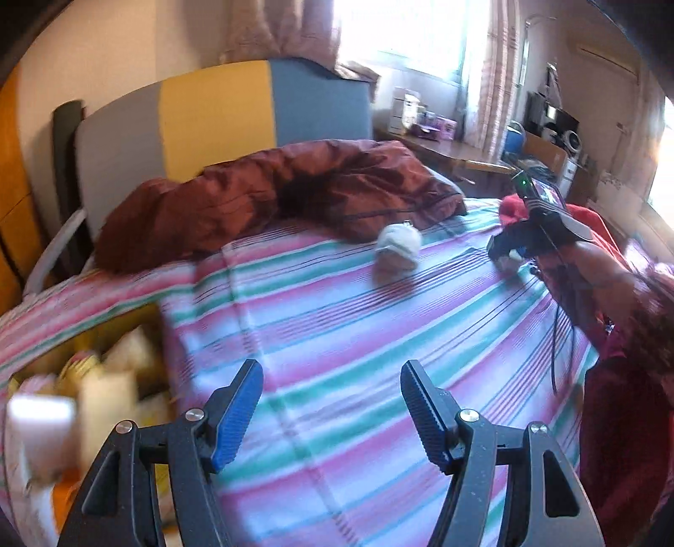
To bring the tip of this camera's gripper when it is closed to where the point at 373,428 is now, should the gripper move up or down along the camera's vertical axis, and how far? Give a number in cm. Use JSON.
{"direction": "down", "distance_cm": 7.0}

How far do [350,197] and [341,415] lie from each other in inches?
11.65

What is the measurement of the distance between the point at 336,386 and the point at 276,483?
9.5cm

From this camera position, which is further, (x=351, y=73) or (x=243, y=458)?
(x=351, y=73)

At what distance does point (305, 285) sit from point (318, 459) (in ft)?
0.617

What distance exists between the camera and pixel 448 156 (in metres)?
0.791

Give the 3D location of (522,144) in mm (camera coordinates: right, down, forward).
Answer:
(1478, -1157, 1342)

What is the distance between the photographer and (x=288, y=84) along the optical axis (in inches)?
25.78

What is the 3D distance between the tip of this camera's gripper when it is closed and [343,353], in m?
0.105

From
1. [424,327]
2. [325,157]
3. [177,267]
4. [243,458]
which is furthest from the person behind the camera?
[325,157]

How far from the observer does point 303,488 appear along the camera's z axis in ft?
0.468

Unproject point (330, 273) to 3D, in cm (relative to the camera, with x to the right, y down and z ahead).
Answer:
(-0.2, -2.5, 31.3)

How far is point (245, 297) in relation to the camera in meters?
0.273

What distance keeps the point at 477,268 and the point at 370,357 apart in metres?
0.238

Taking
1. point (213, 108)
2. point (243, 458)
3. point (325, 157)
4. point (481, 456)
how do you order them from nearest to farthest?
point (481, 456), point (243, 458), point (325, 157), point (213, 108)

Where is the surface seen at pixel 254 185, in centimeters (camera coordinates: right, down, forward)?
(-10.4, -14.8, 32.0)

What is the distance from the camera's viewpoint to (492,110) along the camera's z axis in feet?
3.199

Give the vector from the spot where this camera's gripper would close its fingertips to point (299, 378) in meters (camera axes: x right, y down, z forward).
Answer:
(-0.027, 0.036, 0.080)

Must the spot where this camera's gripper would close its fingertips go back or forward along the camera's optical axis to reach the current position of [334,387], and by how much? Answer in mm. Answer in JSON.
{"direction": "forward", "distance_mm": 76}

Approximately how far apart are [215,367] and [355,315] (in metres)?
0.148

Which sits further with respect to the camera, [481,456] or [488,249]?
[488,249]

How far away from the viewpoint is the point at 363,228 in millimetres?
363

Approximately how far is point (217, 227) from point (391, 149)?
0.317m

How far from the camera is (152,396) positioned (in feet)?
0.512

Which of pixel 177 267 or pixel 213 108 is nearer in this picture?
pixel 177 267

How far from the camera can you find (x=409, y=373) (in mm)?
104

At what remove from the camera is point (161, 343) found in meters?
0.202
